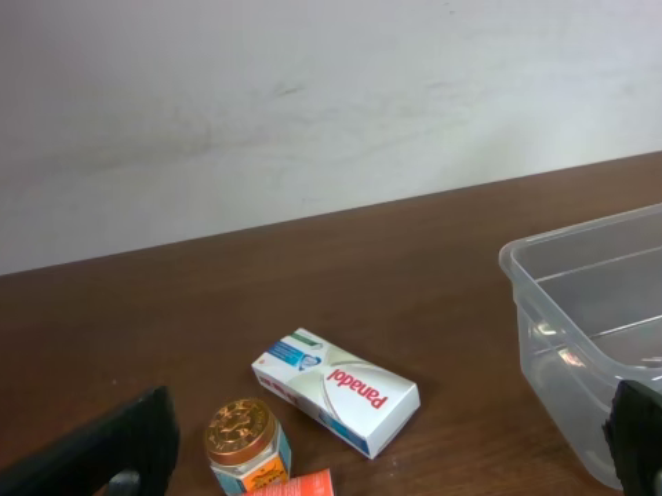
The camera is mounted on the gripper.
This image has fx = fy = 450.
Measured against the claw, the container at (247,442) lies left.
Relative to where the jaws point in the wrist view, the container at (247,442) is 0.13 m down.
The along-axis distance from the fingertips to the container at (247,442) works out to 0.10 m.
